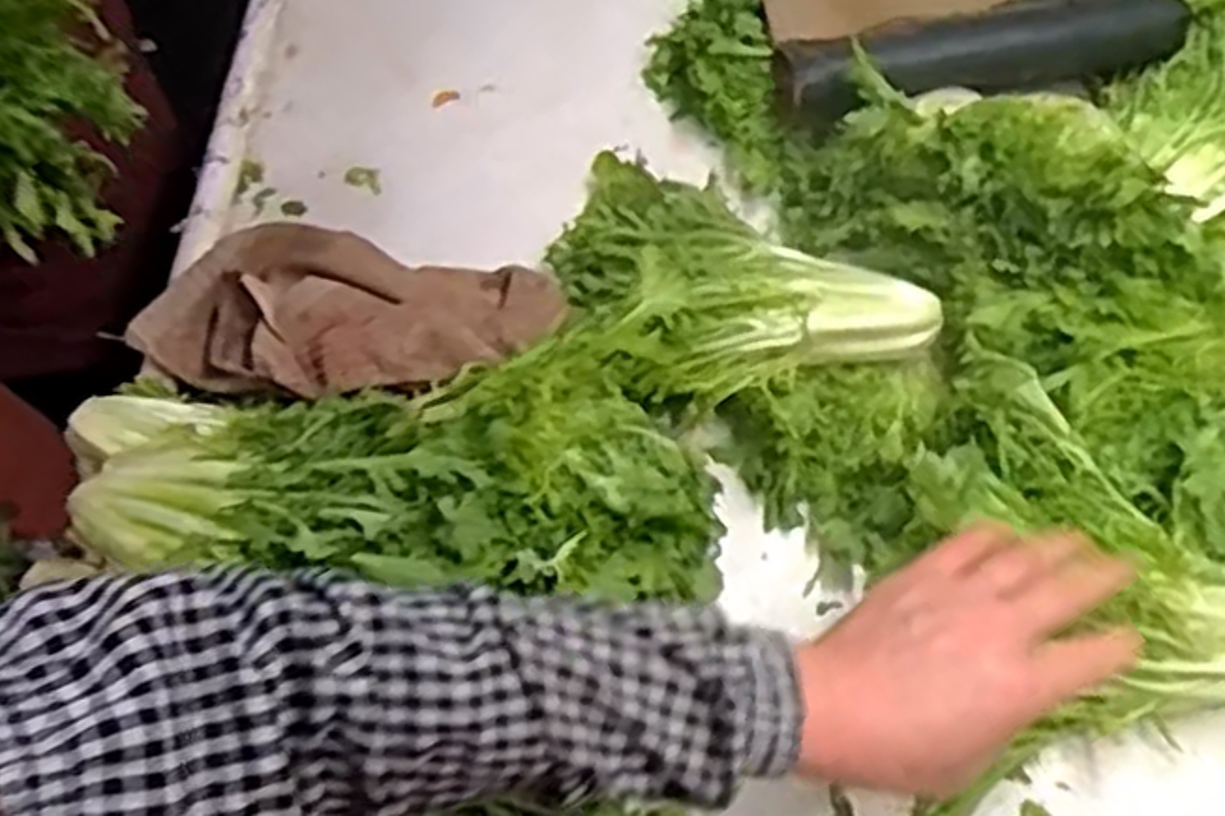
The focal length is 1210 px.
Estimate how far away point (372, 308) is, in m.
0.715
